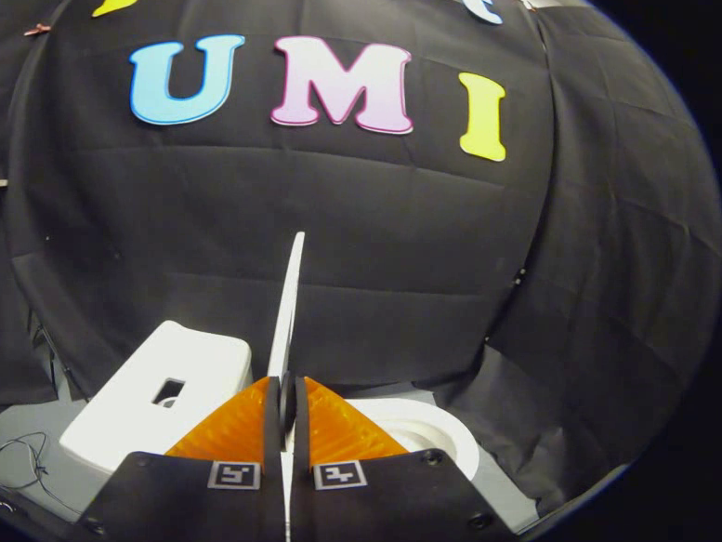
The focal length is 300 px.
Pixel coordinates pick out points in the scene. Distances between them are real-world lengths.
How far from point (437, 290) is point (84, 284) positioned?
1.25 m

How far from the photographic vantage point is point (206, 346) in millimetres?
517

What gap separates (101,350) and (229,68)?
129.5 cm

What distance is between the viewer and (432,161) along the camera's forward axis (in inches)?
30.78

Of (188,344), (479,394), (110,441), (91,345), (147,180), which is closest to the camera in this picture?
(110,441)

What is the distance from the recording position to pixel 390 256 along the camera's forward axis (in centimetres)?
88.9

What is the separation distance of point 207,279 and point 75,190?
1.912 feet

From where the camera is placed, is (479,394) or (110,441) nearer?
(110,441)

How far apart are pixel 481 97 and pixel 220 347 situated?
1.04 m

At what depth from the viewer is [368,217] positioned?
82.5 centimetres

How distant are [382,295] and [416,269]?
5.61 inches

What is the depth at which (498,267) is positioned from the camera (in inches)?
38.34

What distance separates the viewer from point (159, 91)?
542 millimetres

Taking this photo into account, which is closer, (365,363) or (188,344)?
(188,344)

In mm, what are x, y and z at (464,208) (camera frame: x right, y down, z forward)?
(322, -207, 856)

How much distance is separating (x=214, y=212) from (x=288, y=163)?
26.1 centimetres

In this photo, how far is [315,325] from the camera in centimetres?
96.2

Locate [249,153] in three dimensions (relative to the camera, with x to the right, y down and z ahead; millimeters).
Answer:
(-281, -357, 693)

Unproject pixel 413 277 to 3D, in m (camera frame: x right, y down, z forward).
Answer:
(0.165, 0.024, 0.934)

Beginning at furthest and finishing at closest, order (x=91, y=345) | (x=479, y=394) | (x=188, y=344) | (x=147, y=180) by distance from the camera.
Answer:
1. (x=479, y=394)
2. (x=91, y=345)
3. (x=147, y=180)
4. (x=188, y=344)

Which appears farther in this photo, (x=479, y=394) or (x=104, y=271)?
(x=479, y=394)

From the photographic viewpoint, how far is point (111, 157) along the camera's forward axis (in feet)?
1.92

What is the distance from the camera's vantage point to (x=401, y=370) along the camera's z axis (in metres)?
1.15
